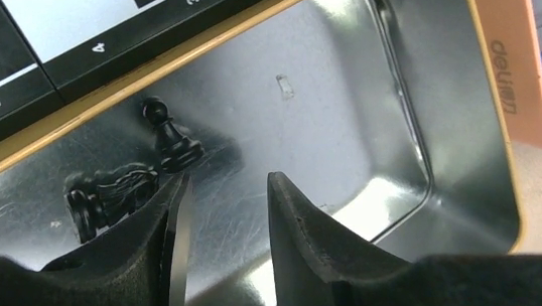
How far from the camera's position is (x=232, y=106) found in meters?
0.157

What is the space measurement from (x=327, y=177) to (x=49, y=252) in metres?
0.108

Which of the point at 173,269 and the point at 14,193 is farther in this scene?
the point at 14,193

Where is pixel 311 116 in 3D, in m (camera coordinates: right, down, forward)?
(0.015, -0.014, 0.171)

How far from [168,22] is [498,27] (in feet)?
0.382

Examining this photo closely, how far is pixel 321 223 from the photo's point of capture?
9.8cm

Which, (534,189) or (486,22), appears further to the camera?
(534,189)

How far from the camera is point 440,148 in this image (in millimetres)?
184

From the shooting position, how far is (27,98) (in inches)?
4.64

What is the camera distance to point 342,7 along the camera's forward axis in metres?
0.163

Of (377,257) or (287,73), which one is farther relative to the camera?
(287,73)

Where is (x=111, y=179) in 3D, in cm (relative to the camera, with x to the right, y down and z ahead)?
(-5.5, 0.9, 14.6)

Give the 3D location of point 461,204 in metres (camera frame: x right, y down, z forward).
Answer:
(0.078, 0.021, 0.187)

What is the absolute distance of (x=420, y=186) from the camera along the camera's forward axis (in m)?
0.201

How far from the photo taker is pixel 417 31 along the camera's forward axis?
0.156 meters

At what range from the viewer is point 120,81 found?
0.116 m

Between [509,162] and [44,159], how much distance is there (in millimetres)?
151

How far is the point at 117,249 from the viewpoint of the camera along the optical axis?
8.0cm

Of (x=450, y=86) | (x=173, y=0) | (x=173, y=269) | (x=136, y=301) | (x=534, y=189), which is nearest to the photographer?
(x=136, y=301)

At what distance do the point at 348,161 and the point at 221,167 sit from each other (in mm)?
54

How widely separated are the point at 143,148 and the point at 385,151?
100mm

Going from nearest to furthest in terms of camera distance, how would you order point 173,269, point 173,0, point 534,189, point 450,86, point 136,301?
point 136,301 < point 173,269 < point 173,0 < point 450,86 < point 534,189
